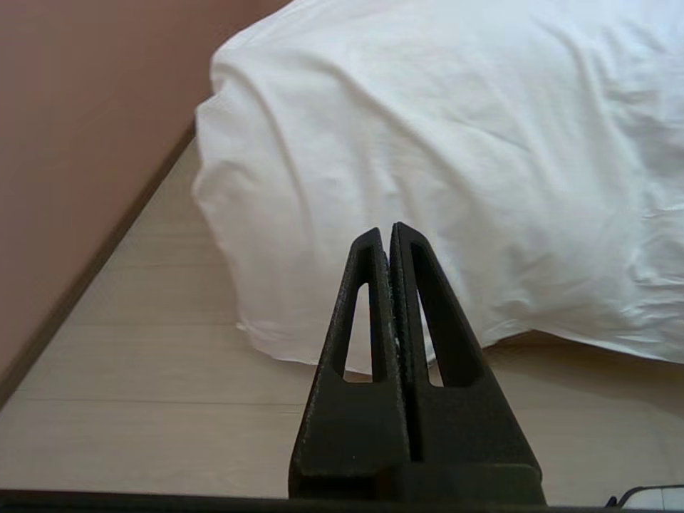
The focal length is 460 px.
Let me know how far beyond point (462, 253) point (583, 427) sits along the viewing direction. Use inches.

It's 6.1 in deeper.

If I drew a straight line from point (637, 407) to point (152, 29), how long would it be in inches?

approx 66.8 in

How far off is point (152, 29) from whoever took this picture in inches?

Somewhere near 60.6 in.

